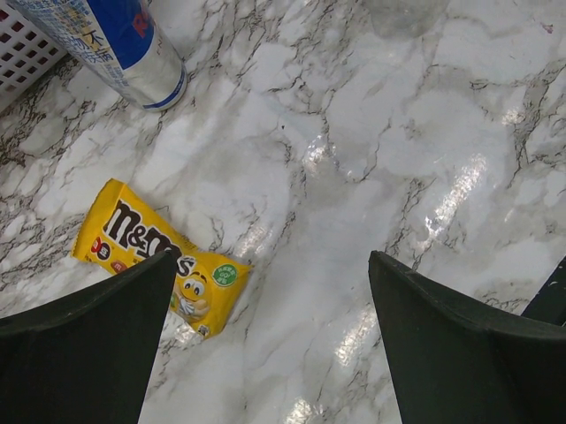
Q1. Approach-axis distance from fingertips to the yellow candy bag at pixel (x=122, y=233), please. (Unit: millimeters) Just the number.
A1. 63

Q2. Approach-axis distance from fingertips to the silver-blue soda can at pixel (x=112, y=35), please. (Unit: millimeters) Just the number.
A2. 105

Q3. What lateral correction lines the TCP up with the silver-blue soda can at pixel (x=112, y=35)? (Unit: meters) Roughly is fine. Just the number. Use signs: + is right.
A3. -0.08

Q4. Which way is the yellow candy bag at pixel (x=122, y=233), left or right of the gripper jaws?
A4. left

